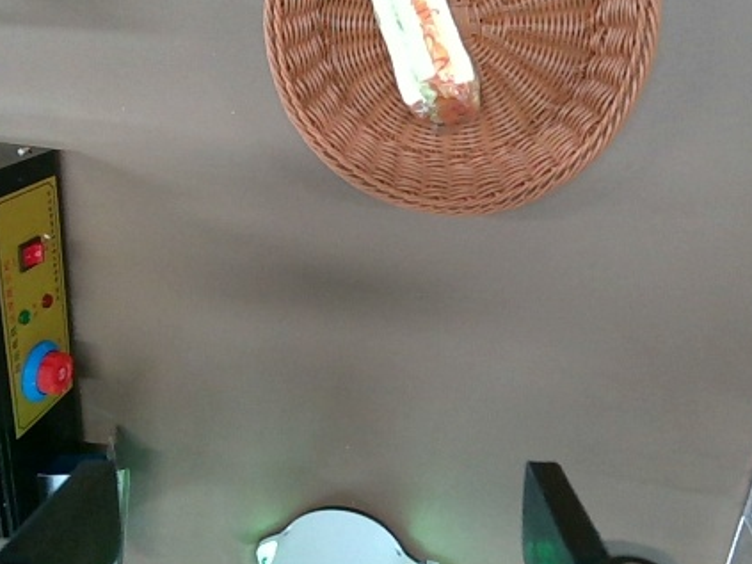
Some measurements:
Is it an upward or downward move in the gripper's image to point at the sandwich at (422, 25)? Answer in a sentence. It's up.
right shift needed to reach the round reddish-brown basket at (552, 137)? yep
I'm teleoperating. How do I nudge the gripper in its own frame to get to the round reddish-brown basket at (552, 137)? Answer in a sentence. Go 15.5 centimetres right, 7.7 centimetres up and 41.0 centimetres forward.
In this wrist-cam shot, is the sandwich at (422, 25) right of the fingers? yep
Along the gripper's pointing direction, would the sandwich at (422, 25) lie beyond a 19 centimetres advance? yep
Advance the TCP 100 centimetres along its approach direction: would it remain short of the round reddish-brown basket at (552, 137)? nope
